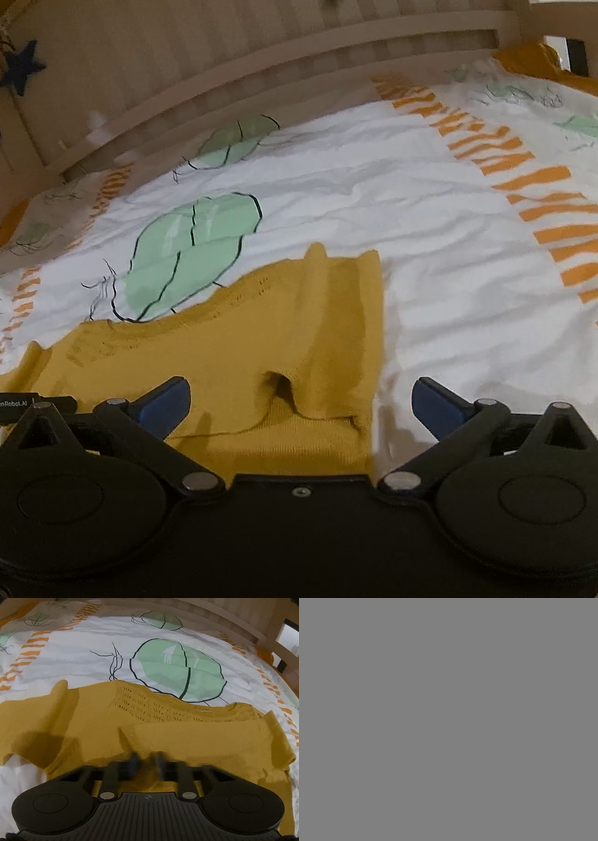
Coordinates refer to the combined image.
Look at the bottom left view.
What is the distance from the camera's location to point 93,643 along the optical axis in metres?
0.29

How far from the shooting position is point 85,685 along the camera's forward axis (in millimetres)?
212

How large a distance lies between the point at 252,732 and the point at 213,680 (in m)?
0.15

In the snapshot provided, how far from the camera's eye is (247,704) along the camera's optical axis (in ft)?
0.82

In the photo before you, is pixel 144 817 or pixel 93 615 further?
pixel 93 615

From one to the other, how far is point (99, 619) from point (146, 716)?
1.852 feet

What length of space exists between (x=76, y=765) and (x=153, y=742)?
0.09m

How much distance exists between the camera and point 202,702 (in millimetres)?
238

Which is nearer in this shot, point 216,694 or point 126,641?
point 216,694

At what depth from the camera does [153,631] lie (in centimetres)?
43.8

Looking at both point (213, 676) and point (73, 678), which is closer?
point (73, 678)

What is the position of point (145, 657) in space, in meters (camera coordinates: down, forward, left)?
(-0.155, 0.303, 0.004)

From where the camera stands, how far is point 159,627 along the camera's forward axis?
0.51 meters

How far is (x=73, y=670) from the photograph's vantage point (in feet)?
0.76

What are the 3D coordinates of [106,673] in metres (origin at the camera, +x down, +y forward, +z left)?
(-0.096, 0.249, 0.079)

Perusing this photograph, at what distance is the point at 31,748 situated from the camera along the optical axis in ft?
0.34

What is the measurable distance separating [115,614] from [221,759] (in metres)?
0.76
